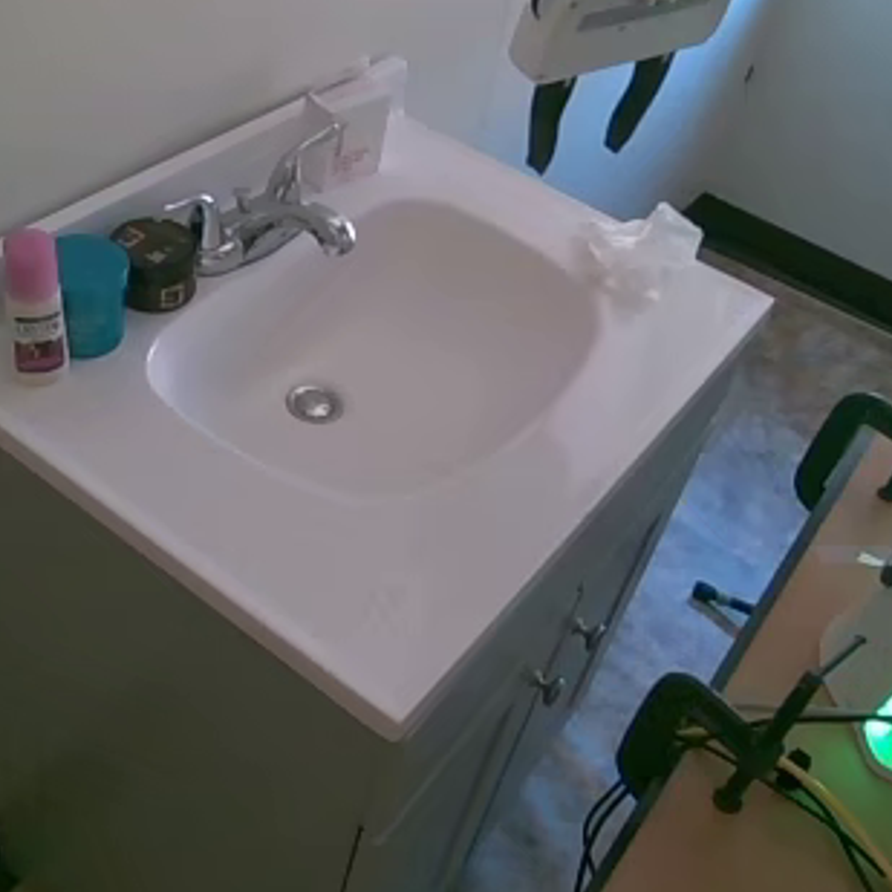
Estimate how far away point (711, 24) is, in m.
0.90
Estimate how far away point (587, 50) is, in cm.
83.7
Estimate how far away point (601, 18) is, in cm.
82.5
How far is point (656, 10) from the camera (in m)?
0.85
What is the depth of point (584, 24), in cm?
81.9
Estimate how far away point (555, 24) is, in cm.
79.9
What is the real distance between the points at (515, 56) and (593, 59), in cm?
6.2
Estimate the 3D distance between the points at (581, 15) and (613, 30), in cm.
4.2
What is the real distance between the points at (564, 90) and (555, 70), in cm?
3.7
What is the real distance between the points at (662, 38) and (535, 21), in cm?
12.9
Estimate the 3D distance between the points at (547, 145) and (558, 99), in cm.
4.6
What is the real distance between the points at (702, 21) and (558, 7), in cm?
16.5
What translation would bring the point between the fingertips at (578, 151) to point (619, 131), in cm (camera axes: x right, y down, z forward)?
3.6, -1.9, 0.9
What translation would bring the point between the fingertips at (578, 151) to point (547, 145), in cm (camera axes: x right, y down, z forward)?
-3.4, 0.6, -4.6
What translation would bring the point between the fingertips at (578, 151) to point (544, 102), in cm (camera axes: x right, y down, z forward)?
-4.0, -2.3, -6.9
